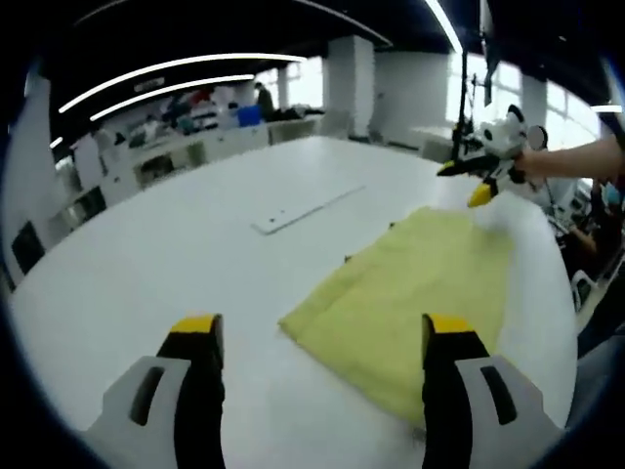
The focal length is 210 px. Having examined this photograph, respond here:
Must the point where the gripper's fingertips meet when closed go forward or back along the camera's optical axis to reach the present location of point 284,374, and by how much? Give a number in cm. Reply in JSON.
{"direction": "forward", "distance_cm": 2.6}

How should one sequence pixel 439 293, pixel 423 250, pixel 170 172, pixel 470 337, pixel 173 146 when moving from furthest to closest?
pixel 170 172 → pixel 173 146 → pixel 423 250 → pixel 439 293 → pixel 470 337

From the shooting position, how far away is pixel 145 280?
22.8 centimetres

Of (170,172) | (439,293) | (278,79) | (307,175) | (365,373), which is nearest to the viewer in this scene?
(365,373)

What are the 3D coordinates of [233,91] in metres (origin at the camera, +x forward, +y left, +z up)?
(4.593, 2.490, 3.942)

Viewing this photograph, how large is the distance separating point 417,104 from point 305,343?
4.88m

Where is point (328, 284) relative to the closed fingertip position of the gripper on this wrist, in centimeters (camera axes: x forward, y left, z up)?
(10.8, -1.1, -1.3)

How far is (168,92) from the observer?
11.033ft

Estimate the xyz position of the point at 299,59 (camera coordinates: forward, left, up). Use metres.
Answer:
(4.153, 0.581, 4.549)

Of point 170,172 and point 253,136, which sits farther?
point 170,172

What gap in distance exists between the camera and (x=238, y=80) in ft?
14.89

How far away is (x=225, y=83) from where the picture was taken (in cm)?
434.4

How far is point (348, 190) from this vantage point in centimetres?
46.9

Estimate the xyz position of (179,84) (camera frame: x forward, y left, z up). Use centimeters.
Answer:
(345.7, 371.7, 379.5)

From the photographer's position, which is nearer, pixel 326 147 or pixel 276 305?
pixel 276 305

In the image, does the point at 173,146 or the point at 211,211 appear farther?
the point at 173,146

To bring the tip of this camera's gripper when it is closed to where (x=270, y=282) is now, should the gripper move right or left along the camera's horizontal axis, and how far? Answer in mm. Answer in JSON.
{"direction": "left", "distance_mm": 59}

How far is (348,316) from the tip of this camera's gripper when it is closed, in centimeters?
9.0

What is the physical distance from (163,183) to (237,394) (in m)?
0.77

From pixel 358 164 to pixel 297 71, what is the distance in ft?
18.33

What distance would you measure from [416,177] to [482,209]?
0.23 m

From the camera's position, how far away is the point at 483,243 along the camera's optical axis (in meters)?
0.29

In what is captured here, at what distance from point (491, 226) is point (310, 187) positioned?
0.43 m

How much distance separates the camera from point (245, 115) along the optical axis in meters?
2.12

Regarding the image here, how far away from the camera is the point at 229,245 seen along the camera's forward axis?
0.30m

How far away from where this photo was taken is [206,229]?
1.128 feet

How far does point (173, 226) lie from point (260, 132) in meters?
2.08
